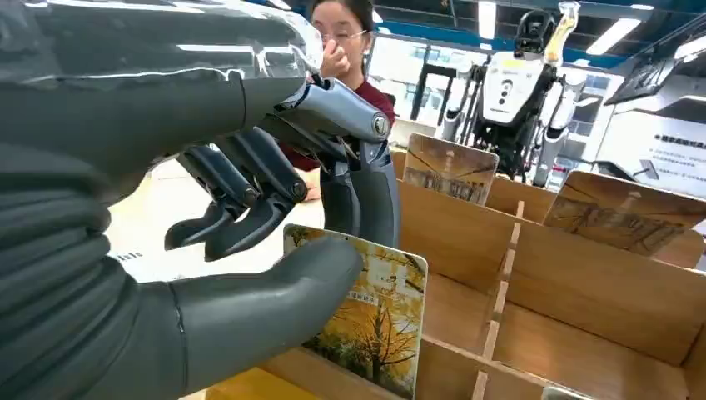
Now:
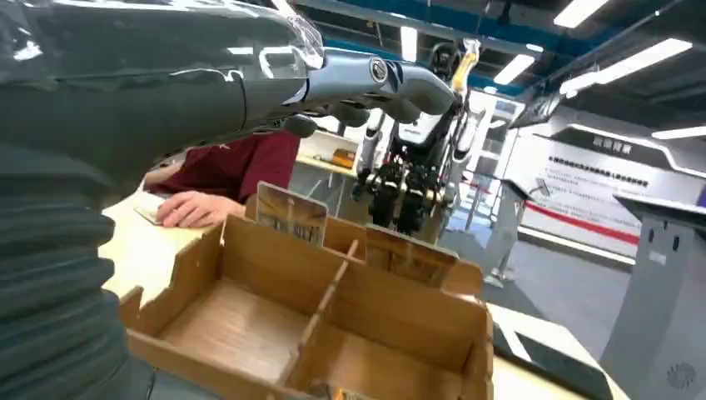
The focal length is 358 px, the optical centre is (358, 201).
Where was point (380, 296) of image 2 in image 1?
[563, 265]
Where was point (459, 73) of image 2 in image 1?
[552, 43]
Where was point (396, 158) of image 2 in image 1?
[480, 141]
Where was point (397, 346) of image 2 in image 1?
[584, 327]
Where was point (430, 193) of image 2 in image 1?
[517, 177]
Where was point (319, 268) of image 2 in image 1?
[484, 231]
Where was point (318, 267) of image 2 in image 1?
[483, 230]
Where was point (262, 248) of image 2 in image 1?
[411, 210]
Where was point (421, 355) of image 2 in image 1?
[619, 340]
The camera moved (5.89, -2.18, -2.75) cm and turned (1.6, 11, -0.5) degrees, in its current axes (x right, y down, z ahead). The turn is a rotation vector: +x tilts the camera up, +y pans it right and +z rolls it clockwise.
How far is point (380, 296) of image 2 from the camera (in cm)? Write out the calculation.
Same point in image 1: (563, 265)
Lens distortion: small
With the camera's turn undone = (563, 265) rotated by (-1.6, -11, 0.5) degrees = (480, 271)
Parallax in x = 480 − 380 = 100 px
Pixels from centre = 480 − 358 = 122 px
Depth = (focal length × move right − pixels from centre × move ahead) / parallax = (358 × 5.89 − 122 × (-2.75)) / 100 = (2108.62 − (-335.5)) / 100 = 2444.12 / 100 = 24.4 cm
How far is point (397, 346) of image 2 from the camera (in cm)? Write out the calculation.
Same point in image 1: (584, 327)
Lens distortion: small
With the camera's turn undone = (584, 327) rotated by (-1.6, -11, 0.5) degrees = (498, 328)
Parallax in x = 498 − 397 = 101 px
Pixels from centre = 498 − 358 = 140 px
Depth = (focal length × move right − pixels from centre × move ahead) / parallax = (358 × 5.89 − 140 × (-2.75)) / 101 = (2108.62 − (-385)) / 101 = 2493.62 / 101 = 24.7 cm
